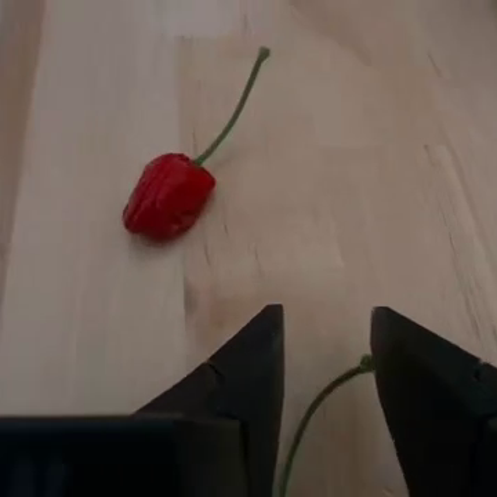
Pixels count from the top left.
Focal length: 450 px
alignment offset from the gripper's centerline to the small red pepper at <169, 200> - Left: 4.3 cm / up: 2.6 cm
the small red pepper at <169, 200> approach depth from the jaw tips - 2.6 cm
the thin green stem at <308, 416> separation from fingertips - 2.3 cm
